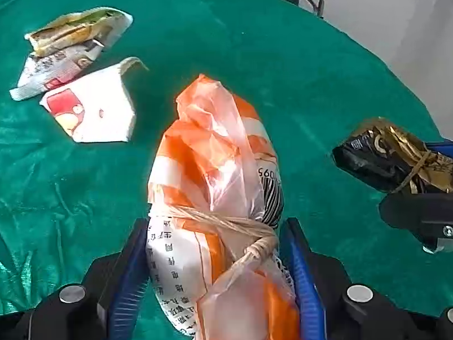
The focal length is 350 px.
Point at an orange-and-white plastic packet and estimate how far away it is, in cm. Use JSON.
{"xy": [229, 297], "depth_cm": 8.7}
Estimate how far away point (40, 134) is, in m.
0.231
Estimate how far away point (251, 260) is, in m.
0.094
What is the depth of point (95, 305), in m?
0.074
